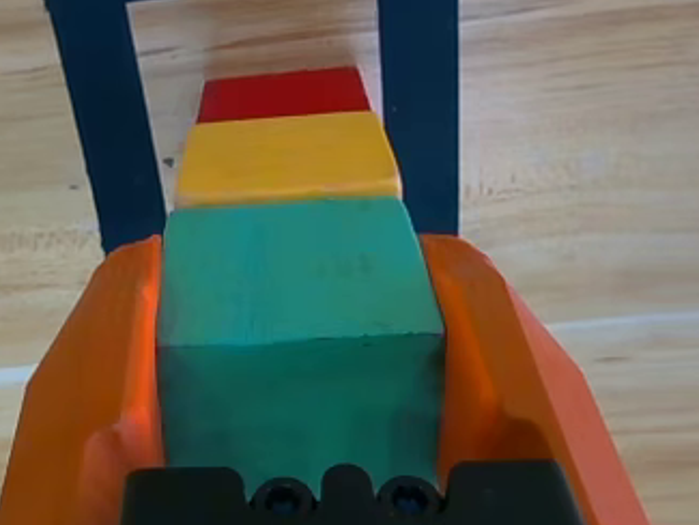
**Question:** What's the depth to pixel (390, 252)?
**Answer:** 13.1 cm.

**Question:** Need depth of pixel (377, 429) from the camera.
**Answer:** That's 12.6 cm.

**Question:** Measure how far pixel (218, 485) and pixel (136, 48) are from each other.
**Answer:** Roughly 15.7 cm.

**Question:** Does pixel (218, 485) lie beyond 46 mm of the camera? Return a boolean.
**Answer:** True

